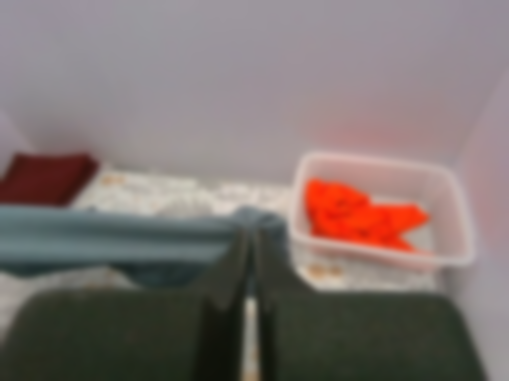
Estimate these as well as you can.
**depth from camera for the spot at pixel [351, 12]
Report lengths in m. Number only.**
0.540

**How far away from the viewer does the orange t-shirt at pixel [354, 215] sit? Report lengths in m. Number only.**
0.706

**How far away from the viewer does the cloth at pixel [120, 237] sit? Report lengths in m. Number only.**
0.157

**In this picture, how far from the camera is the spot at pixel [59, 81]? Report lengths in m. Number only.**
0.773

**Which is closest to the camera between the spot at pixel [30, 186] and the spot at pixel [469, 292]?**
spot at pixel [469, 292]

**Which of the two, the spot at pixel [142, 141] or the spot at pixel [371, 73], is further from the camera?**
spot at pixel [142, 141]

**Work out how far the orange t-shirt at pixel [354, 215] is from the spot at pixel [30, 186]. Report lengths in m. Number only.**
0.846

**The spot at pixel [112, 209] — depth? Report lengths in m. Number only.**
0.830

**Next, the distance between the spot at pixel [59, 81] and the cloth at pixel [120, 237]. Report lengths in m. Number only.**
0.806

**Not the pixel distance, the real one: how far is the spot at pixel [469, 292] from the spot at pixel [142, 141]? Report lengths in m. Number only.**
0.835

